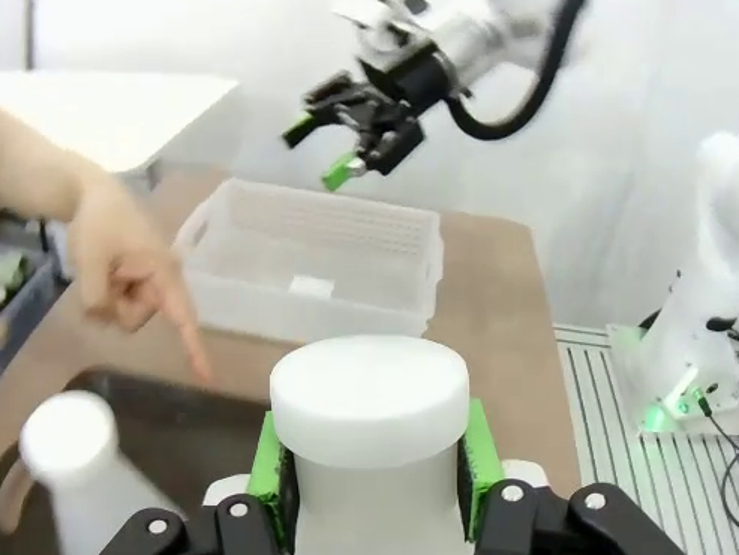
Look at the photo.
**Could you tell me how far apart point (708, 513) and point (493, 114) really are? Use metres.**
1.14

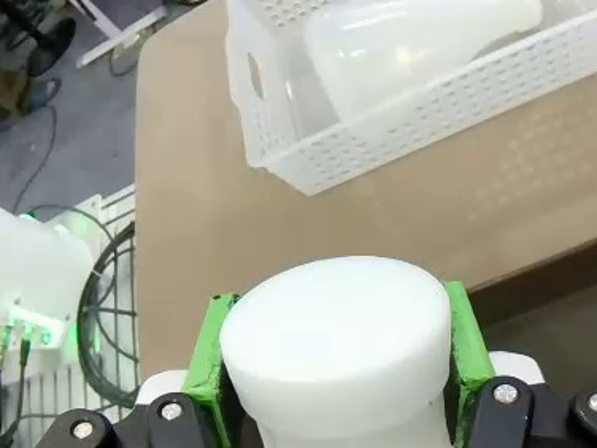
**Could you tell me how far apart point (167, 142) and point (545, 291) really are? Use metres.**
0.39

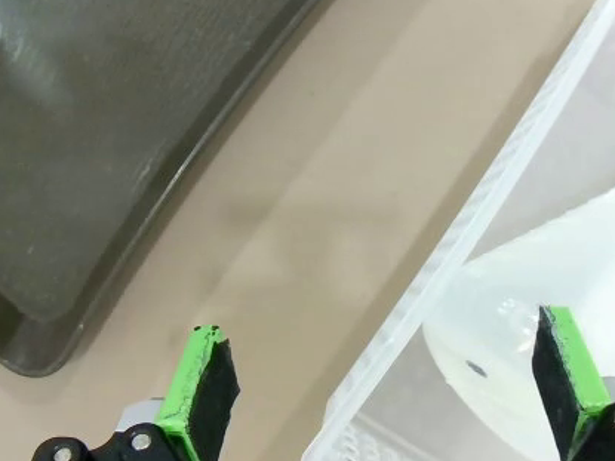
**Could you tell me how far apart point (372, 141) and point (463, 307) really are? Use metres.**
0.10

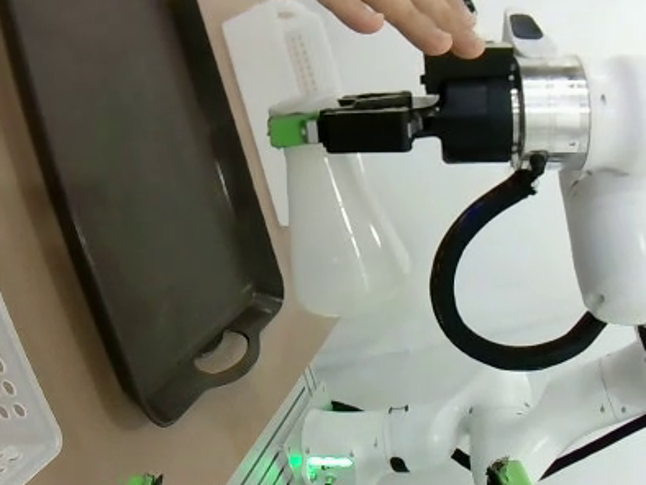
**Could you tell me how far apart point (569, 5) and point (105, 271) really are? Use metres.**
1.38

